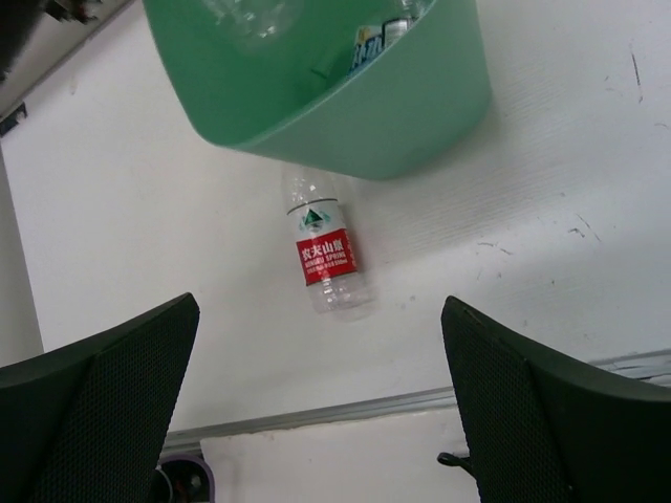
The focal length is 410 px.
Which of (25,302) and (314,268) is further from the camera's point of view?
(25,302)

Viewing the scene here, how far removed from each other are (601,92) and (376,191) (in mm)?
243

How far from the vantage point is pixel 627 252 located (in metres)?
0.384

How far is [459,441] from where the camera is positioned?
45.7 centimetres

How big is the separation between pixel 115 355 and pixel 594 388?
9.9cm

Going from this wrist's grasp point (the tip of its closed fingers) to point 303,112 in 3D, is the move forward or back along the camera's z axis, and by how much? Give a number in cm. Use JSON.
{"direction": "forward", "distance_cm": 8.9}

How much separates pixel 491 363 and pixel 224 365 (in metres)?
0.563

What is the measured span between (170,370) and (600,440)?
0.367ft

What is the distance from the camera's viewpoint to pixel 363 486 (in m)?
0.511

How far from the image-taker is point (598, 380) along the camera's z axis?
7.5 centimetres

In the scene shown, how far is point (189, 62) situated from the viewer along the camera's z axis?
0.302 m

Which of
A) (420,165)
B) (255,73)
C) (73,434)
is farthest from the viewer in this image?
(420,165)

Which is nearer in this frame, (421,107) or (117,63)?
(421,107)

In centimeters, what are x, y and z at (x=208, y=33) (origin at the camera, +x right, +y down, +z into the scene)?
(-10.4, -18.3, 33.1)

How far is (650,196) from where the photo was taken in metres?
0.375

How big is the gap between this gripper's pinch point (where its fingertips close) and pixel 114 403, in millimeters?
73

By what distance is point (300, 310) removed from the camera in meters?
0.548

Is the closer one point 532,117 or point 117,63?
point 532,117

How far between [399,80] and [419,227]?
0.784ft

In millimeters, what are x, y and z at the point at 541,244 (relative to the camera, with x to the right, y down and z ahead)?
(210, -14, 417)

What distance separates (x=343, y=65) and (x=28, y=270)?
0.772 m

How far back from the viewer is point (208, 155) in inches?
23.92

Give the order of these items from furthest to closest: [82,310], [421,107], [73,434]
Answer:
[82,310]
[421,107]
[73,434]

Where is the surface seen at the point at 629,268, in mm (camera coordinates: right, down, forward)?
(278, 10, 384)

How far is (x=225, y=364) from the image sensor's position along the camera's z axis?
60.8 cm

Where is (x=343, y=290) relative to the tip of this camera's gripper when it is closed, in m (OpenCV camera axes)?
(0.015, 0.022, 0.338)

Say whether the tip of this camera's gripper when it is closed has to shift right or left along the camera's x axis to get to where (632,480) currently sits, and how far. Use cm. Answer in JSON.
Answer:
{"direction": "right", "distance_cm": 4.9}
